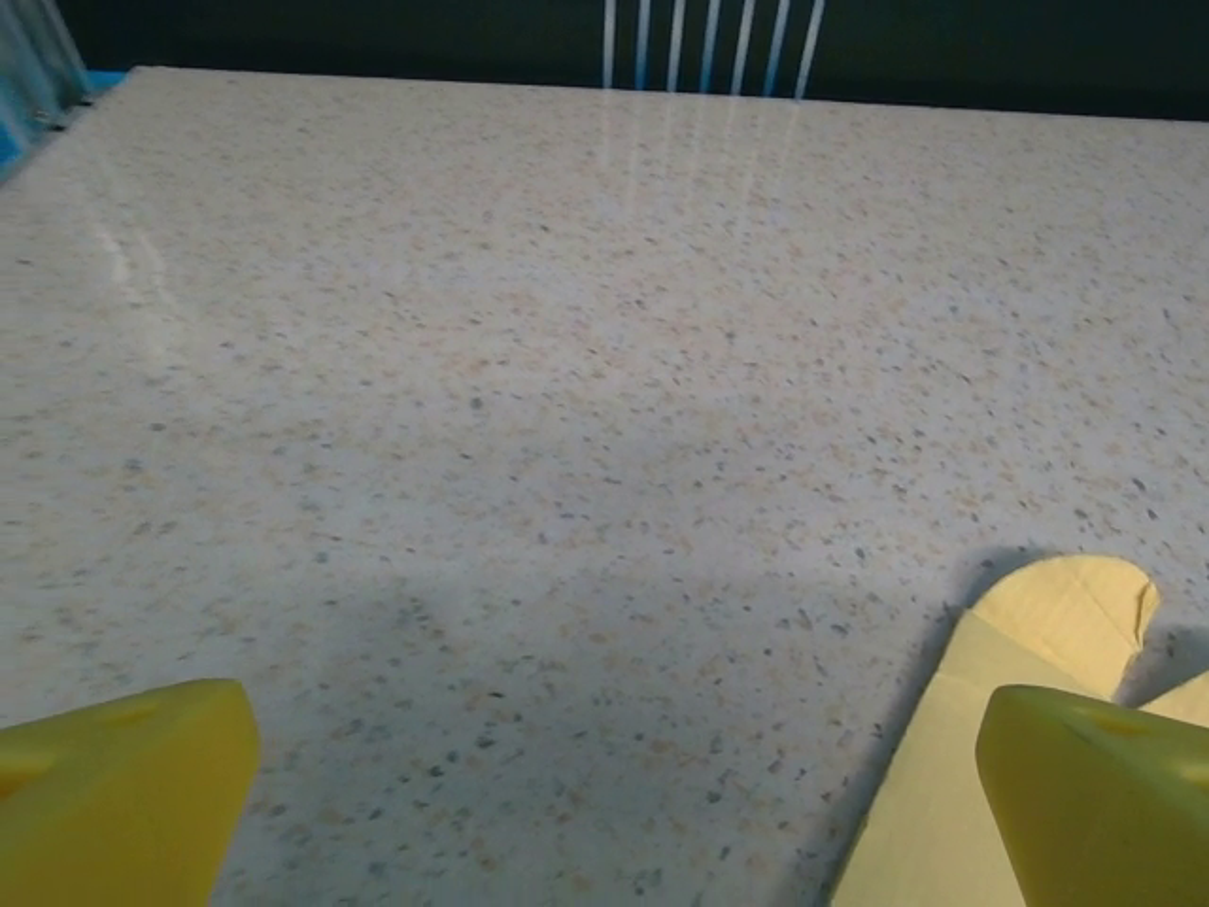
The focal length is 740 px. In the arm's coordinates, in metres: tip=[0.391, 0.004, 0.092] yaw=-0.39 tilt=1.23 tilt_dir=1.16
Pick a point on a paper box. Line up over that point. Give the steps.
Paper box: pixel (1060, 611)
Going straight down, the gripper lands at: (592, 881)
Offset right in the image ≈ 0.118 m
Offset up in the image ≈ 0.061 m
Image right, in the arm's axes = (cos(yaw), sin(yaw)) = (cos(-0.39), sin(-0.39)) = (0.925, -0.380)
Image up, in the arm's axes = (-sin(yaw), cos(yaw)) = (0.380, 0.925)
Move = offset right × image right + offset up × image up = 0.118 × (0.925, -0.380) + 0.061 × (0.380, 0.925) = (0.132, 0.012) m
Target = tip + move = (0.391, 0.004) + (0.132, 0.012) = (0.523, 0.016) m
Distance to move = √(0.132² + 0.012²) = 0.133 m
Already lined up (within 0.02 m)? 0.133 ≥ 0.02, so no
